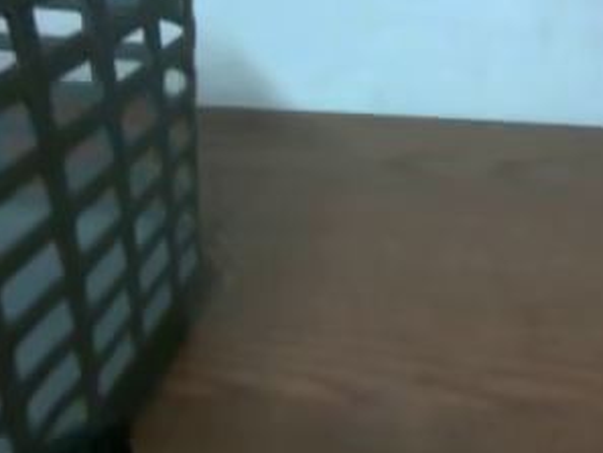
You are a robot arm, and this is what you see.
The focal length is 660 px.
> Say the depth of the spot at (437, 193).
The range from the camera to the spot at (437, 193) is 0.488 m.
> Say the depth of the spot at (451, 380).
The range from the camera to the spot at (451, 380) is 0.328 m.
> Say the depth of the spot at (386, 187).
The range from the camera to the spot at (386, 187) is 0.502 m.
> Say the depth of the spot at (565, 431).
The range from the camera to the spot at (565, 431) is 0.292 m.
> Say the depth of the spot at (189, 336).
The range from the camera to the spot at (189, 336) is 0.377 m.
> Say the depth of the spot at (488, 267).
The range from the camera to the spot at (488, 267) is 0.406 m.
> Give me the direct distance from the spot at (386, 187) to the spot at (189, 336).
The real-world distance between the spot at (386, 187) and the spot at (189, 336) is approximately 0.197 m.
